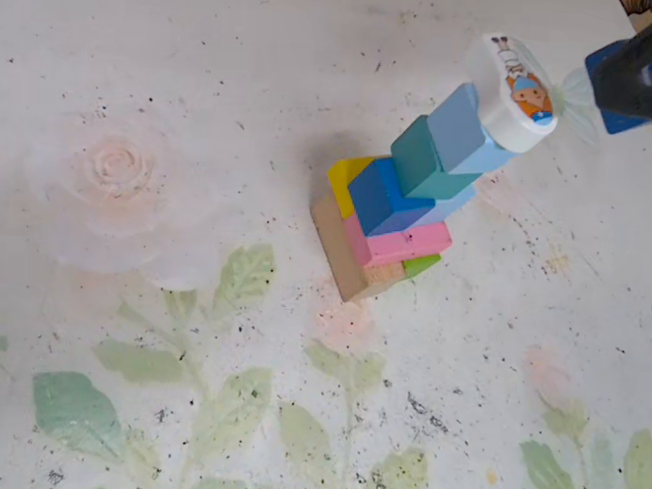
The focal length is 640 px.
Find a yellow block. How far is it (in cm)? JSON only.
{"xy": [347, 168], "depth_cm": 36.4}
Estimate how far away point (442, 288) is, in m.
0.419
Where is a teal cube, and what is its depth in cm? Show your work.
Location: (415, 152)
Endpoints: (399, 137), (450, 197)
Apparent span = √((450 - 399)² + (197 - 137)²) = 79 px
Physical span ≈ 3.9 cm
Distance from the camera = focal length × physical span / apparent span = 640 × 3.9 / 79 = 31.6 cm
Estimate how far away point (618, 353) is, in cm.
46.3
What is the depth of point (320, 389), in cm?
35.5
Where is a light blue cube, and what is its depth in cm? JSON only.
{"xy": [472, 152], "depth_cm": 28.9}
